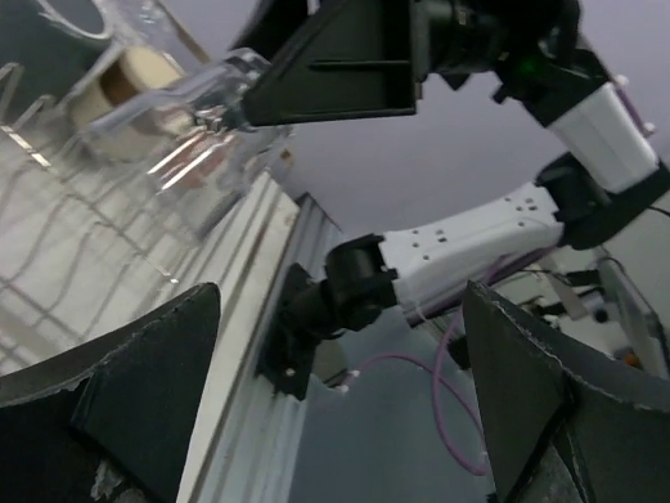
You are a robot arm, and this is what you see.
Looking at this photo, what's the depth of the spot at pixel (44, 80)?

40.5 centimetres

Looking at this photo, what's the depth of the spot at pixel (432, 23)?

25.9 centimetres

Looking at this photo, what's the depth of the spot at pixel (536, 353)?

9.2 centimetres

Looking at this photo, what's the depth of the spot at pixel (409, 152)?

81.0 centimetres

Looking at this photo, what's the depth of the spot at pixel (358, 233)?

90.0 centimetres

Looking at this photo, what's the depth of the spot at pixel (535, 218)?

52.1 centimetres

Tell me how far into the scene the spot at pixel (333, 441) sits, measured from the camera.

58.4 centimetres

